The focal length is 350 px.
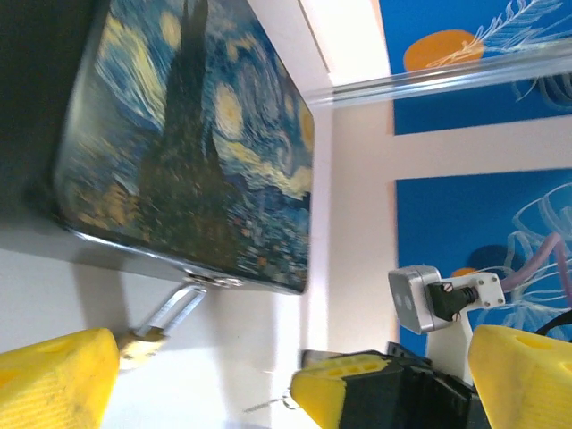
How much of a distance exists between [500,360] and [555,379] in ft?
0.055

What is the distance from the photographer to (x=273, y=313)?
1.469 feet

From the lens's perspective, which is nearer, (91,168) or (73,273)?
(91,168)

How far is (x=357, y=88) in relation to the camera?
0.862m

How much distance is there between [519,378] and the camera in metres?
0.075

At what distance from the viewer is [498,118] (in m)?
0.750

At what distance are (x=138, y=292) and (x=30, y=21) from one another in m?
0.171

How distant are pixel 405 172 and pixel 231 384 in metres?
0.607

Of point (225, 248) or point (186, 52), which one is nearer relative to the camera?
point (186, 52)

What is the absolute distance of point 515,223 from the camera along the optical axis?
26.88 inches

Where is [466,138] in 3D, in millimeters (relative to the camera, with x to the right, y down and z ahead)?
(392, -163, 764)

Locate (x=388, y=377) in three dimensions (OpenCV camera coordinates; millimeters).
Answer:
(61, 99, 210)

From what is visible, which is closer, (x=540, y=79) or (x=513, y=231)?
(x=513, y=231)

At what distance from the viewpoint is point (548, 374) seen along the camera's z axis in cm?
6.7

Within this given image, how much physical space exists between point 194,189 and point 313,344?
1.617ft

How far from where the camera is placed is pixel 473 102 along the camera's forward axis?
78.0cm

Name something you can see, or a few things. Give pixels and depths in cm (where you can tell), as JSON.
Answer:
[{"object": "padlock", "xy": [174, 313]}, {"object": "thin silvery key", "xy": [268, 404], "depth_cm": 42.4}]

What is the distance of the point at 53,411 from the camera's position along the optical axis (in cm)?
7.1
